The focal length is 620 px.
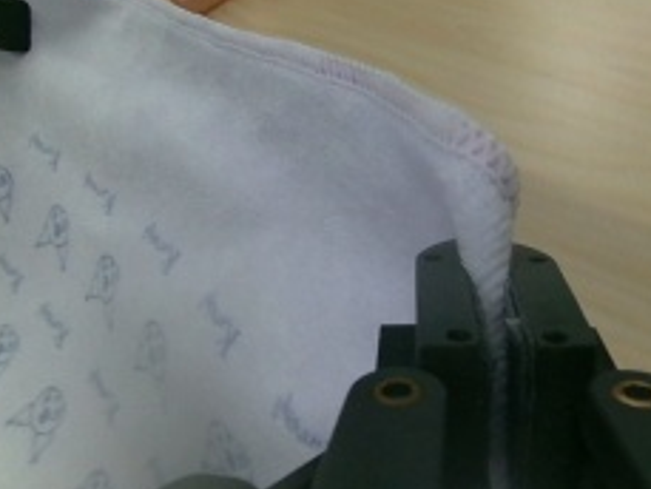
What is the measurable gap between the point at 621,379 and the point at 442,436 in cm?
2.4

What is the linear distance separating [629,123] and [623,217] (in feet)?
0.186

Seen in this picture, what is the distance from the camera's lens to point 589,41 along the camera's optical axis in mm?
307

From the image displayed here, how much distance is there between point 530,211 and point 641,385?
0.612 ft

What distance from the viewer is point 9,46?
0.295 m

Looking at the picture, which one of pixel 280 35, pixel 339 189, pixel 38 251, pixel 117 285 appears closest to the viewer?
pixel 339 189

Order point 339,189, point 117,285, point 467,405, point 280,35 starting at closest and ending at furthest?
point 467,405, point 339,189, point 117,285, point 280,35

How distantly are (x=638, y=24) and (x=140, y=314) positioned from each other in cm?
27.6

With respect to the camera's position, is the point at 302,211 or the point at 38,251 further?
the point at 38,251

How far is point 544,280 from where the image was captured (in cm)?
9.2

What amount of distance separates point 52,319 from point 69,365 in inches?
0.94

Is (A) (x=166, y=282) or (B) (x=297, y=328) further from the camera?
(A) (x=166, y=282)

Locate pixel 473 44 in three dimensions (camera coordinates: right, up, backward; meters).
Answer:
(0.084, 0.113, -0.341)

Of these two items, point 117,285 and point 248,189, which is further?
point 117,285

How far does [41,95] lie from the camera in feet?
0.938

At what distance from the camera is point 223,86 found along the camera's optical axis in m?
0.206

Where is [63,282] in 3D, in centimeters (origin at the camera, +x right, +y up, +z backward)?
(-10.1, -1.5, -26.1)

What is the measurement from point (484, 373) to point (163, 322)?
15.4 centimetres

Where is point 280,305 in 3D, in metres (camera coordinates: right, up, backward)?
(-0.012, -0.018, -0.181)

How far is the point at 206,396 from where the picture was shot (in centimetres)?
19.3

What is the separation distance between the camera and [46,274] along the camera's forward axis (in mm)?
270

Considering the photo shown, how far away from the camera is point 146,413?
0.211m

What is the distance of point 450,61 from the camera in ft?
1.107
